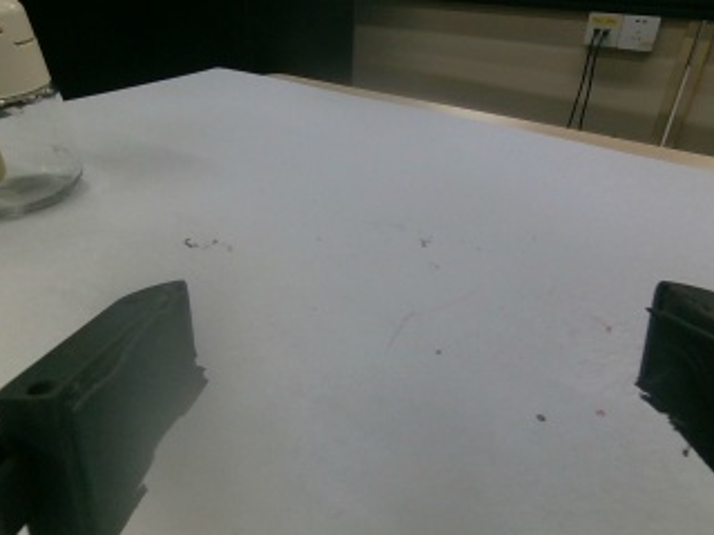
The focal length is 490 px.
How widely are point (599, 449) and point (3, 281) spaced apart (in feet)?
0.908

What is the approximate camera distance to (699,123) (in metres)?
1.228

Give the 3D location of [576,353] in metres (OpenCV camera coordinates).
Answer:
(0.090, 0.035, 0.194)

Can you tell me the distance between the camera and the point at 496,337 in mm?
204

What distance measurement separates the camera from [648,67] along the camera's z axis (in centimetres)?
122.8

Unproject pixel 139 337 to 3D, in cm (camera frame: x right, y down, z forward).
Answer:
(-3.0, 1.0, 6.7)

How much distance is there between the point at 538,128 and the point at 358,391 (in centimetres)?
43.0

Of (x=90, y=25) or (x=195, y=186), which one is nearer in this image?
(x=195, y=186)

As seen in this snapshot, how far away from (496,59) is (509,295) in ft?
4.603

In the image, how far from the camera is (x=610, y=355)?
19.3 cm

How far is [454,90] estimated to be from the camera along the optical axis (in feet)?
5.098

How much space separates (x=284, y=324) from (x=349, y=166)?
0.183 meters

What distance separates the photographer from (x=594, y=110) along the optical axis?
4.420 feet

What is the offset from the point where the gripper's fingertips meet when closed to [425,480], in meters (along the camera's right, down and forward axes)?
(0.009, 0.060, 0.038)

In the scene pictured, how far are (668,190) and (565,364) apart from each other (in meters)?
0.210

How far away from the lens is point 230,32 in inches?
38.90

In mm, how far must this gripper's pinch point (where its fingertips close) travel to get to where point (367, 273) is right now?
135

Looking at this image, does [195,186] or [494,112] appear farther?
[494,112]

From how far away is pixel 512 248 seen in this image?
263 mm

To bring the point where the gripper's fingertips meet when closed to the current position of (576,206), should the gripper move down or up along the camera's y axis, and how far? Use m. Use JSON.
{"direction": "up", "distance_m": 0.046}

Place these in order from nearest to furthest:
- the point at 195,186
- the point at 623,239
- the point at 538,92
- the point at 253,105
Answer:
the point at 623,239, the point at 195,186, the point at 253,105, the point at 538,92

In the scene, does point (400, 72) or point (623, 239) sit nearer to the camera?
point (623, 239)

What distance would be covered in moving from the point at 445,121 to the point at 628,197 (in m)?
0.189

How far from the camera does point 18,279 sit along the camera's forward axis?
247mm

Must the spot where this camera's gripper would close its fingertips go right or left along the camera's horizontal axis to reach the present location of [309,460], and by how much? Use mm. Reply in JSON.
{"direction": "left", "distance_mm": 28}

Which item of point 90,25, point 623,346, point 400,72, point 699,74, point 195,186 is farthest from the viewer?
point 400,72

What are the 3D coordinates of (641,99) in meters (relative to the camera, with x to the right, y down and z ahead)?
(0.765, -0.453, 1.271)
